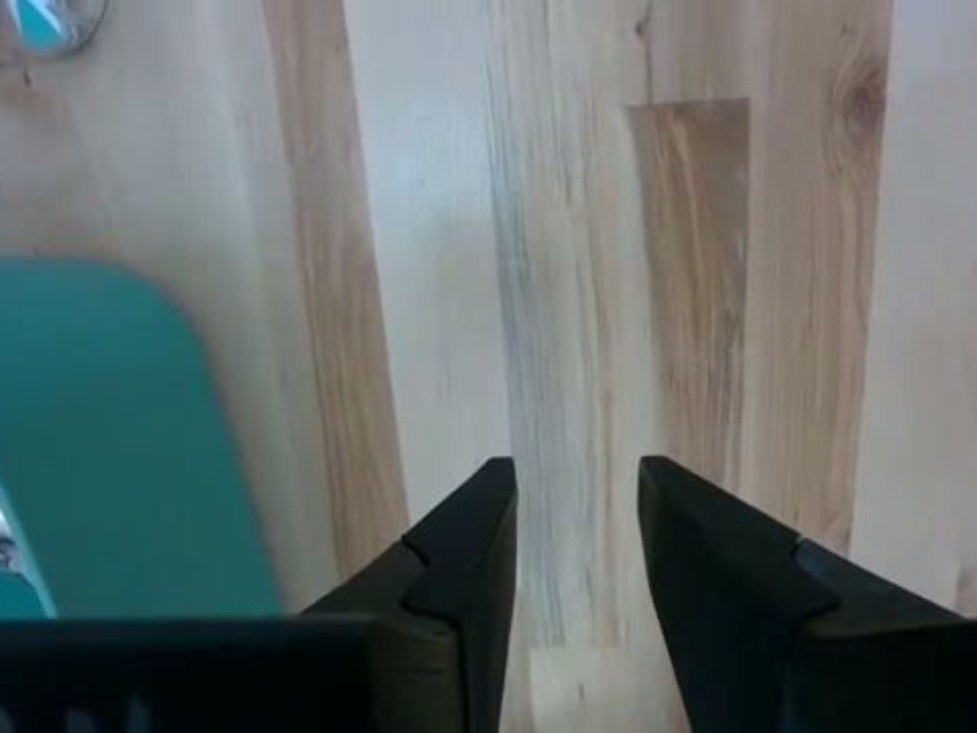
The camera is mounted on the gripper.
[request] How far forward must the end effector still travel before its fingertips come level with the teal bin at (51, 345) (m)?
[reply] That'd be 0.061m.
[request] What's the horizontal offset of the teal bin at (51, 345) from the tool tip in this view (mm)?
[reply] It comes to 128mm left.
